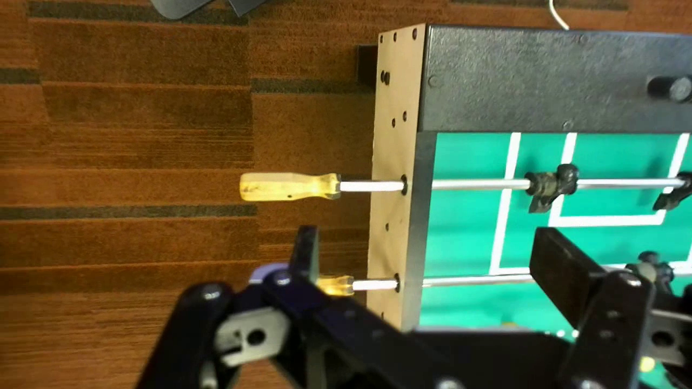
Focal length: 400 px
Estimate the camera's range to the surface at 32,156.
[1] 1168 mm
[2] 3570 mm
[3] 2042 mm
-> 1
Please tell me the depth of the rod @ 290,187 as seen from the camera.
[1] 140 mm
[2] 316 mm
[3] 210 mm
[4] 476 mm
-> 4
How far away does the surface at 306,167 sit from the point where this was shot?
[1] 599 mm
[2] 1273 mm
[3] 282 mm
[4] 2705 mm
-> 2
what is distance between the surface at 237,83 and the rod @ 290,187
[1] 1748 mm
[2] 3741 mm
[3] 816 mm
-> 3
Tell me how far into the scene the surface at 577,342 sits, measured from the camera.
[1] 8 mm
[2] 17 mm
[3] 81 mm
[4] 37 mm
-> 3
